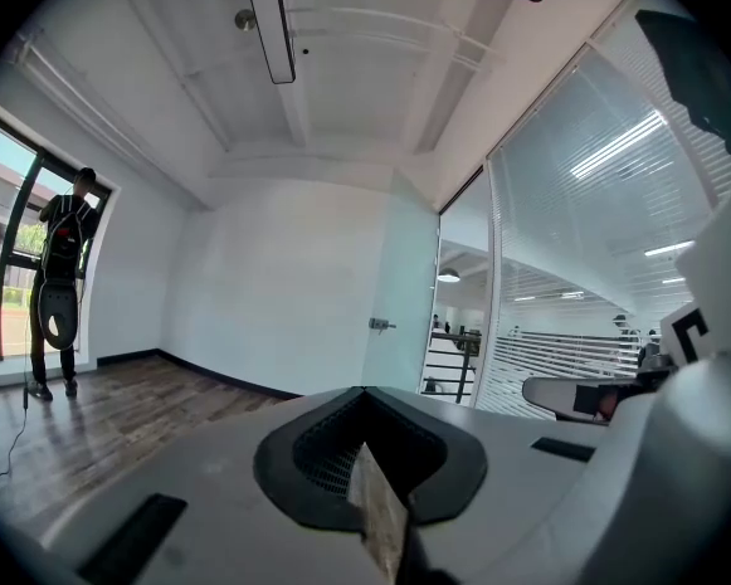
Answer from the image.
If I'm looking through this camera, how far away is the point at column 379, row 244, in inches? Somewhere near 78.9 in.
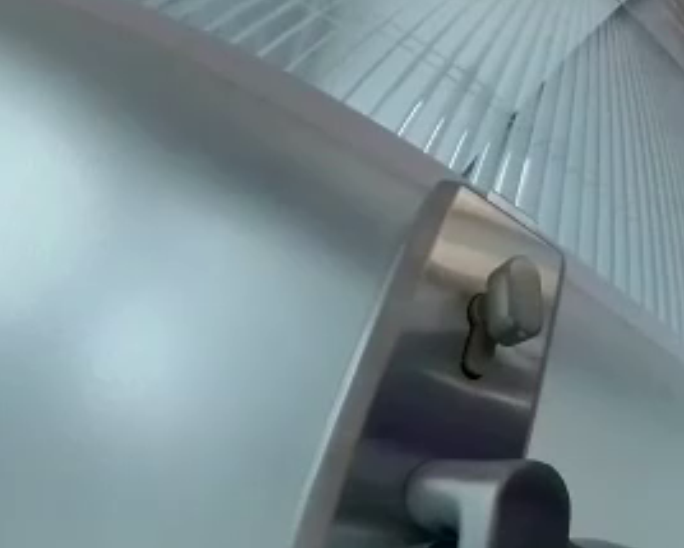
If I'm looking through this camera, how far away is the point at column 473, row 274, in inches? Somewhere near 5.2 in.
